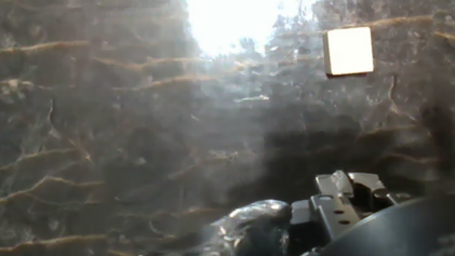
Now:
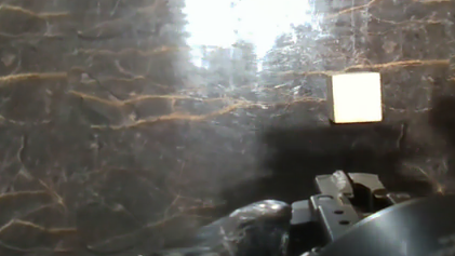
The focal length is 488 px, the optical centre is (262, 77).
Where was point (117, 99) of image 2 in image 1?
[135, 64]
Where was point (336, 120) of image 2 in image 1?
[333, 72]
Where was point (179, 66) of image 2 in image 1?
[190, 31]
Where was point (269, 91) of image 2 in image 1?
[272, 51]
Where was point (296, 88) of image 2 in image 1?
[296, 47]
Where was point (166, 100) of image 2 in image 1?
[179, 63]
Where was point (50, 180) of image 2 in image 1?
[78, 139]
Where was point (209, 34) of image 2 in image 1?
[215, 1]
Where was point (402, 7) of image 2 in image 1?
out of view
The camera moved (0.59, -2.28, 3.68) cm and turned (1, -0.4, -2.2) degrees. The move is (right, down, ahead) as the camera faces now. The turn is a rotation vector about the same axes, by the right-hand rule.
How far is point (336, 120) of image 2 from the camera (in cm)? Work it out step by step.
Same point in image 1: (333, 72)
Lens distortion: small
Corrected for the turn = (333, 72) rotated by (-1, 0.4, 2.2) degrees = (336, 83)
Parallax in y = 83 - 120 = -37 px
Pixels from centre = 83 - 77 = 6 px
Depth = (focal length * move down - pixels from centre * move ahead) / parallax = (488 * (-2.28) - 6 * 3.68) / (-37) = (-1112.64 - 22.08) / (-37) = -1134.72 / (-37) = 30.7 cm
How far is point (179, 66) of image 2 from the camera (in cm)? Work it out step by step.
Same point in image 1: (190, 31)
Lens distortion: small
Corrected for the turn = (190, 31) rotated by (-1, 0.4, 2.2) degrees = (195, 37)
Parallax in y = 37 - 66 = -29 px
Pixels from centre = 37 - 77 = -40 px
Depth = (focal length * move down - pixels from centre * move ahead) / parallax = (488 * (-2.28) - (-40) * 3.68) / (-29) = (-1112.64 - (-147.2)) / (-29) = -965.44 / (-29) = 33.3 cm
